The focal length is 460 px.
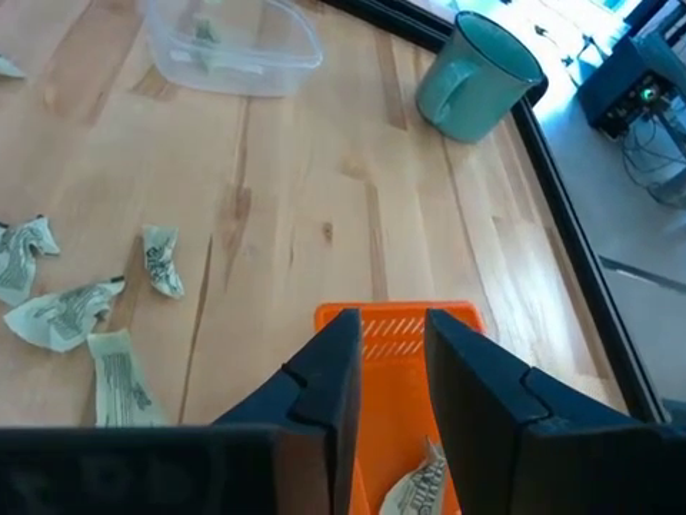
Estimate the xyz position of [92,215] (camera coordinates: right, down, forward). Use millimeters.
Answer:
(-148, -25, 279)

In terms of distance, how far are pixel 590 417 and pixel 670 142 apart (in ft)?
13.236

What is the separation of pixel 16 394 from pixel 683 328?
272.4cm

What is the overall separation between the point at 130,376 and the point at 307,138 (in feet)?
0.817

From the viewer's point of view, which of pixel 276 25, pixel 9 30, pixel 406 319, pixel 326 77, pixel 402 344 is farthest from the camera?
pixel 326 77

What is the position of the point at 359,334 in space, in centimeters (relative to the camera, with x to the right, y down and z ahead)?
(0.3, 1.5, 9.4)

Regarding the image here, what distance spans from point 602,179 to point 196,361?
3089mm

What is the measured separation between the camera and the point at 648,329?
6.821 feet

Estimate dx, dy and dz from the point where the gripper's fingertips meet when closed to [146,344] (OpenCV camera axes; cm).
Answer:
(-11.9, 2.8, 14.2)

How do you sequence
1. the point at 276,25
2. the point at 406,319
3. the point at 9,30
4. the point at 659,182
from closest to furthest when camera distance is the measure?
the point at 406,319 < the point at 9,30 < the point at 276,25 < the point at 659,182

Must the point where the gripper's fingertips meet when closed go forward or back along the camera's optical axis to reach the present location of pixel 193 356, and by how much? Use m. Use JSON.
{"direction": "forward", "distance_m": 0.149}

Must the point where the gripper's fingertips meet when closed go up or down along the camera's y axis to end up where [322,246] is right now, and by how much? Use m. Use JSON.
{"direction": "up", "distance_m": 0.026}

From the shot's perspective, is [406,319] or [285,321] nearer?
[406,319]

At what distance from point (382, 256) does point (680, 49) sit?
424.8 cm

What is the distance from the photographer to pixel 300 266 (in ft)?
1.066

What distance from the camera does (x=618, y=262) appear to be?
2316 mm

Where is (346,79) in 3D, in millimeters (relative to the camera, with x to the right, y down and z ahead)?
(4, -188, 490)

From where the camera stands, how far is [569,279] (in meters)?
0.458

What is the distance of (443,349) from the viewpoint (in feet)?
0.308

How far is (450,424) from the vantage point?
0.092m

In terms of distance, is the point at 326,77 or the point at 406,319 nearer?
the point at 406,319

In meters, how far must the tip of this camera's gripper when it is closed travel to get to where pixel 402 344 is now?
0.191

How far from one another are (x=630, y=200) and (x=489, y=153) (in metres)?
2.795

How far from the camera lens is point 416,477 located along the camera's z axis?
0.850 ft

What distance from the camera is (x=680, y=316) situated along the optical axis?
2.269 meters

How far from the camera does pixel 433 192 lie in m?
0.443

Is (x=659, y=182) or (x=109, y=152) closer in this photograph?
(x=109, y=152)
